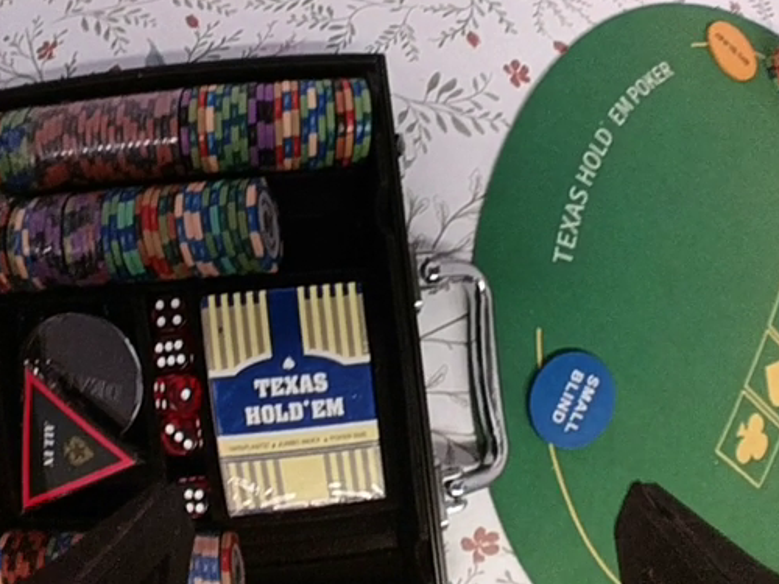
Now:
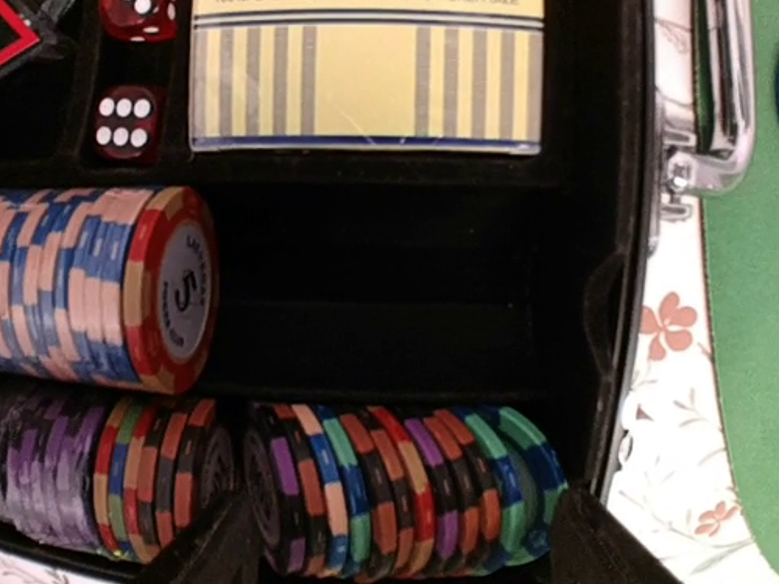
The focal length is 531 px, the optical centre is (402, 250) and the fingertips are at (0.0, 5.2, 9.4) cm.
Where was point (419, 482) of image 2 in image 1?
out of view
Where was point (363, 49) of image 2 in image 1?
[301, 466]
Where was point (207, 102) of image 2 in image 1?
[234, 494]
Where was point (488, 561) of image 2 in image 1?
out of view
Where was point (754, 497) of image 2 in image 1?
out of view
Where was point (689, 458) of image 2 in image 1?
out of view
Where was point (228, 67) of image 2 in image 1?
[241, 479]
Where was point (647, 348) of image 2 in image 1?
[471, 557]
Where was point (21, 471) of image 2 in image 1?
out of view
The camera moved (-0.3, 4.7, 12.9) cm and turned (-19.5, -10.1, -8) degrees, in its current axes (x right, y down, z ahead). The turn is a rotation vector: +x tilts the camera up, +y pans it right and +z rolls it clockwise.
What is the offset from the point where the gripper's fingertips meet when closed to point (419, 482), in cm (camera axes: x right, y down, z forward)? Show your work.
Same point in image 1: out of view, so can't triangulate
Estimated depth ≈ 9.0 cm
Right of the camera ≈ 0.3 cm
Down from the camera ≈ 4.2 cm
Offset = (right, down, depth) - fingertips = (0.3, 4.2, 9.0) - (0.0, 5.2, 9.4) = (0.3, -1.0, -0.4) cm
Would closing now pinch that exact spot? maybe
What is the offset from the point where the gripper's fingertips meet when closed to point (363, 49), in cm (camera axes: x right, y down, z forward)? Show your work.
Same point in image 1: (301, 466)
Lens distortion: too large to triangulate
Estimated depth ≈ 8.9 cm
Right of the camera ≈ -0.7 cm
Down from the camera ≈ -3.6 cm
Offset = (right, down, depth) - fingertips = (-0.7, -3.6, 8.9) - (0.0, 5.2, 9.4) = (-0.7, -8.8, -0.5) cm
Would closing now pinch that exact spot? no
